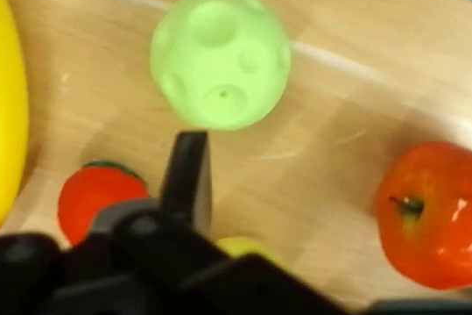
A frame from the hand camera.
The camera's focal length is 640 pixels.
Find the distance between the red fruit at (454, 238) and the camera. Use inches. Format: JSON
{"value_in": 12.5}
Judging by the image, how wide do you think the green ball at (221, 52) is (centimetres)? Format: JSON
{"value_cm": 6.6}
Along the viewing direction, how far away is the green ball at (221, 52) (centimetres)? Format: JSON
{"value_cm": 28.3}
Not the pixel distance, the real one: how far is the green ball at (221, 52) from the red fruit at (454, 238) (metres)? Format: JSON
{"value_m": 0.146}
